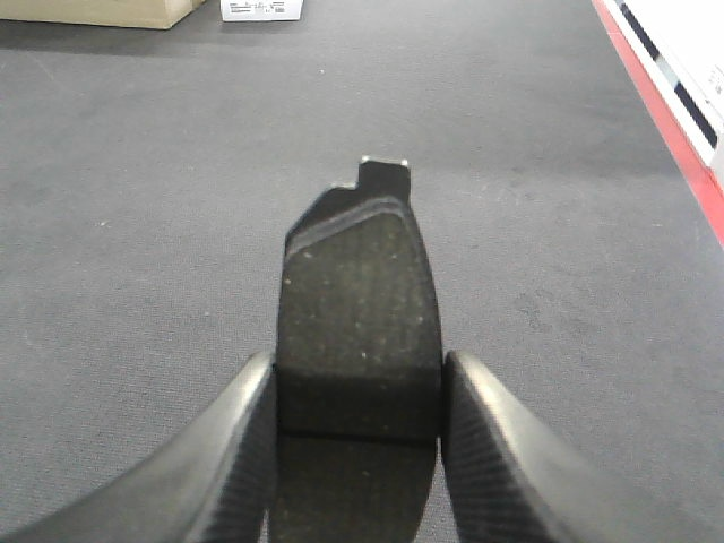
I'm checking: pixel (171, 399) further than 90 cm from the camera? No
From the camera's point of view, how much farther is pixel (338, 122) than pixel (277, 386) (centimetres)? Approx. 59.6 cm
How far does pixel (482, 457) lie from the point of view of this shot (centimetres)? Approx. 9.0 cm
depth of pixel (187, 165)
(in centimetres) Approx. 63.7 cm
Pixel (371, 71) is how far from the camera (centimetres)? Approx. 82.8 cm
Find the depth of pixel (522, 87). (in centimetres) Approx. 77.8 cm
